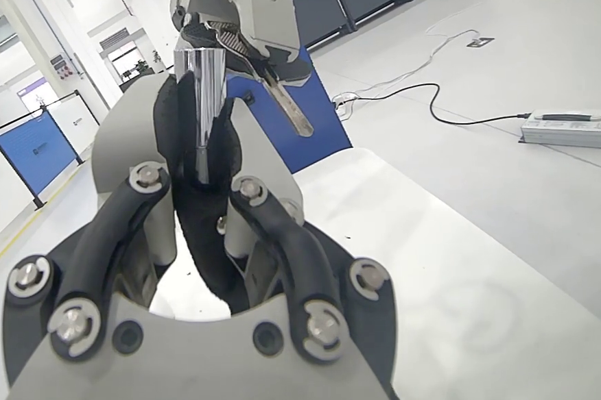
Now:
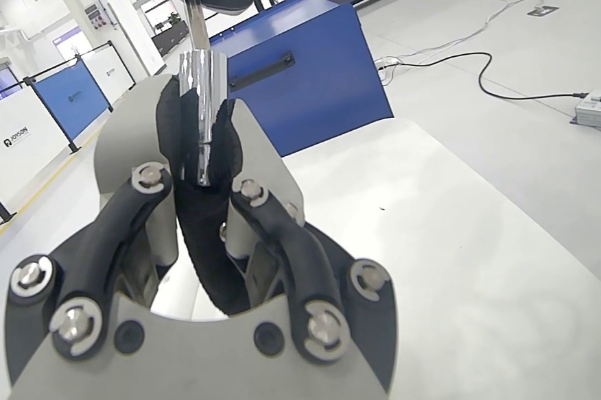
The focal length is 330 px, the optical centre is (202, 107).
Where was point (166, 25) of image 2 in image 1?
[133, 72]
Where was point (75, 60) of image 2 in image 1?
[40, 111]
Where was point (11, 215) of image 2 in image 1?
out of view
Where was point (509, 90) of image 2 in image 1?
[459, 116]
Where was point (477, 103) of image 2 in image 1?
[430, 130]
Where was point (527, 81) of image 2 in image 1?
[474, 106]
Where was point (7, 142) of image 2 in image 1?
out of view
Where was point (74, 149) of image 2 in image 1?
[39, 205]
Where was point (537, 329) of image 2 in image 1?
[504, 341]
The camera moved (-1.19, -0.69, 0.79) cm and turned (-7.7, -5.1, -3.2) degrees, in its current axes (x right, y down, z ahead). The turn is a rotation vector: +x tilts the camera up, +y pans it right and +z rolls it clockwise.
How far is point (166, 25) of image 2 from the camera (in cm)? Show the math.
In image 1: (133, 72)
Lens distortion: small
Corrected for the turn = (133, 72) rotated by (7.7, 5.1, 3.2) degrees = (165, 24)
Parallax in x = 165 - 166 = -1 px, too small to triangulate
Depth by eye ≈ 823.2 cm
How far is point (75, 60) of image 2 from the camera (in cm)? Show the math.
In image 1: (40, 111)
Lens distortion: small
Corrected for the turn = (40, 111) rotated by (7.7, 5.1, 3.2) degrees = (75, 59)
Parallax in y = 59 - 60 = -1 px, too small to triangulate
Depth by eye ≈ 541.8 cm
